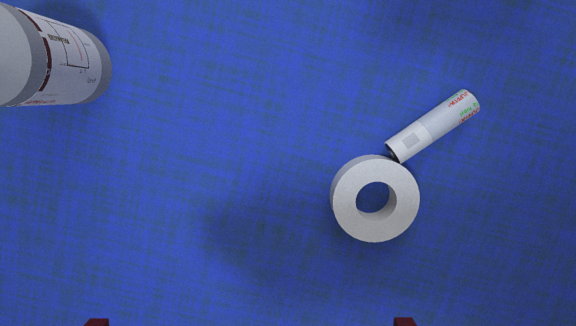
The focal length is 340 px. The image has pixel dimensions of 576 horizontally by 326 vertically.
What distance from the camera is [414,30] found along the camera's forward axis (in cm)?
25.9

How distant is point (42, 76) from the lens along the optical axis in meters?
0.19

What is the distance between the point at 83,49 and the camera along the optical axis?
22.7cm

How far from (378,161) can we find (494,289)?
166 mm

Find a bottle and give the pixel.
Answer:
[49,61]

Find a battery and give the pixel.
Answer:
[432,125]

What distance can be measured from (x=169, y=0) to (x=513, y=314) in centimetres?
39.1

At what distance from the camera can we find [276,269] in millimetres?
296

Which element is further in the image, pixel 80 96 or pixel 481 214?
pixel 481 214

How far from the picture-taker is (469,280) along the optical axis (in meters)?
0.30

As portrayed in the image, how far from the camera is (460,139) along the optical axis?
0.28 m

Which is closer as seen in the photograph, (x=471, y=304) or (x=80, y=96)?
(x=80, y=96)

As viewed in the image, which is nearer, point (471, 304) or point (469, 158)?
point (469, 158)

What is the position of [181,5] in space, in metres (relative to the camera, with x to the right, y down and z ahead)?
(-0.080, -0.118, 0.254)

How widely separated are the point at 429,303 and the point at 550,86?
0.20 metres

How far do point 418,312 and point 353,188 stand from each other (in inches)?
5.46

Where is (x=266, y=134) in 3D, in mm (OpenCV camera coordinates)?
(-17, -23, 273)

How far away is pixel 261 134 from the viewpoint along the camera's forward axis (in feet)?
0.90

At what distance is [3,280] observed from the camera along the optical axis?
296 millimetres
